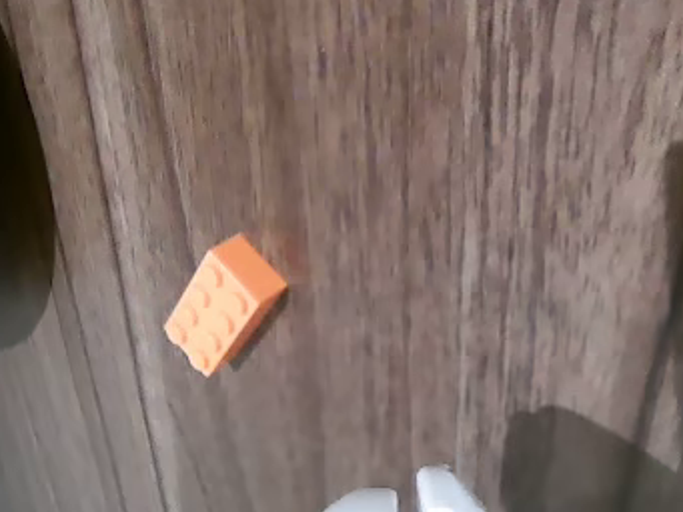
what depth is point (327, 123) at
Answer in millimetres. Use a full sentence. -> Measured from the camera, point (327, 123) is 137 mm away.
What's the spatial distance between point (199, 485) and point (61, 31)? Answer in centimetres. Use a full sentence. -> Between point (199, 485) and point (61, 31), the distance is 14.0 cm.
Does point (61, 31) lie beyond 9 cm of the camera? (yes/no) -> Yes.
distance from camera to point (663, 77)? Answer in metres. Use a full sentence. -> In camera coordinates, point (663, 77) has a depth of 0.099 m.
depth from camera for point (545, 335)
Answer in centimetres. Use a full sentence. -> From where the picture was taken, point (545, 335) is about 12.6 cm away.
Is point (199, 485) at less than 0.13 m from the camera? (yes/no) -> No.
